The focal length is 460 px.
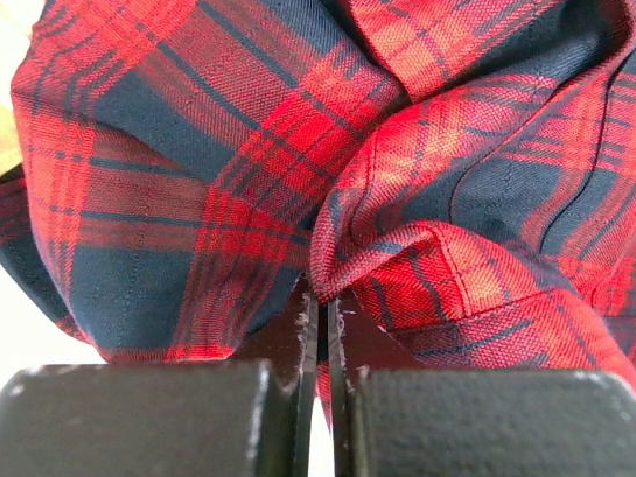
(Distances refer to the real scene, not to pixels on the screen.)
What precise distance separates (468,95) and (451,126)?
0.011 m

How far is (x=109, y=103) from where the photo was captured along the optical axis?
0.441ft

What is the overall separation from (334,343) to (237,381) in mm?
58

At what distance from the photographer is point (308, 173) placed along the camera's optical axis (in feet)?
0.495

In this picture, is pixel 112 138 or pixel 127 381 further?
pixel 112 138

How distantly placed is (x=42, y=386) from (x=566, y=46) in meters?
0.154

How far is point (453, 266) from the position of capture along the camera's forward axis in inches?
4.59

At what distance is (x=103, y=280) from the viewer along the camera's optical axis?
14.7 centimetres

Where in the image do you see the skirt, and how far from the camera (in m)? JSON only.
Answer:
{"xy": [244, 120], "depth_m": 0.141}

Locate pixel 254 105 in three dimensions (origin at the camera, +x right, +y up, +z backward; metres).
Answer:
(-0.020, 0.041, -0.138)

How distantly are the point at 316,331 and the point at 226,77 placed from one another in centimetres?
8.2

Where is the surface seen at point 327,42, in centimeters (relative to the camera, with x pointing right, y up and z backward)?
(0.2, 5.7, -12.9)

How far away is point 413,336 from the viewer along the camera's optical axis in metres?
0.120

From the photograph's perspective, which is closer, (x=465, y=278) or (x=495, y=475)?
(x=495, y=475)

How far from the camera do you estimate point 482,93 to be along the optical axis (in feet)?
0.418

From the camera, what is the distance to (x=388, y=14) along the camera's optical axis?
0.125 meters

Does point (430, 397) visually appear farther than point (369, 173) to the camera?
No

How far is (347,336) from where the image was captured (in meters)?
0.091
